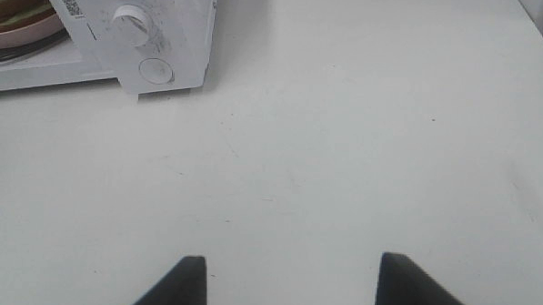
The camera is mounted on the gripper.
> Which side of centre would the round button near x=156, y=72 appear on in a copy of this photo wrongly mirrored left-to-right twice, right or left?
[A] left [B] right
A
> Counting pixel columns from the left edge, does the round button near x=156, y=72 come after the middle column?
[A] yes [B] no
B
